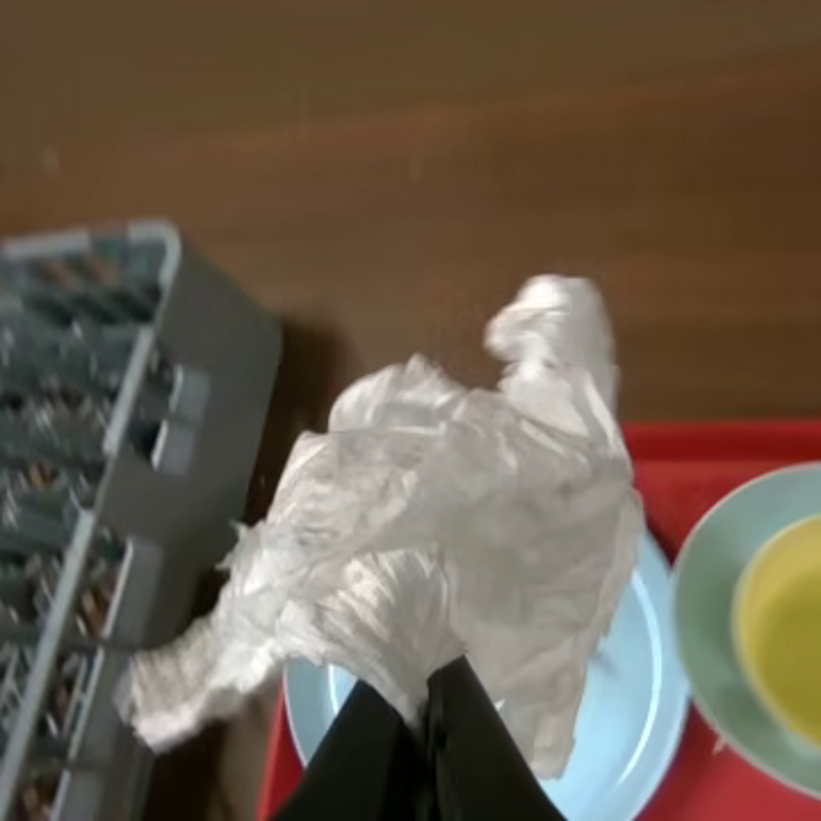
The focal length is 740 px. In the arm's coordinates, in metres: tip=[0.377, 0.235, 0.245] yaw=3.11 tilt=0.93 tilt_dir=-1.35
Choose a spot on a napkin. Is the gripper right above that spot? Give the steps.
Napkin: at (459, 514)
Spot straight below the gripper: (608, 747)
Gap right in the image ≈ 0.002 m
Gap up in the image ≈ 0.026 m
Image right, in the arm's axes = (cos(yaw), sin(yaw)) = (cos(3.11), sin(3.11)) = (-1.000, 0.032)
Image up, in the arm's axes = (-sin(yaw), cos(yaw)) = (-0.032, -1.000)
Move = gap right * image right + gap up * image up = 0.002 * (-1.000, 0.032) + 0.026 * (-0.032, -1.000) = (-0.003, -0.026) m
Target = tip + move = (0.377, 0.235) + (-0.003, -0.026) = (0.374, 0.209) m
Length of the move = sqrt((-0.003)^2 + (-0.026)^2) = 0.026 m
Lined up (within 0.02 m)? 0.026 >= 0.02, so no
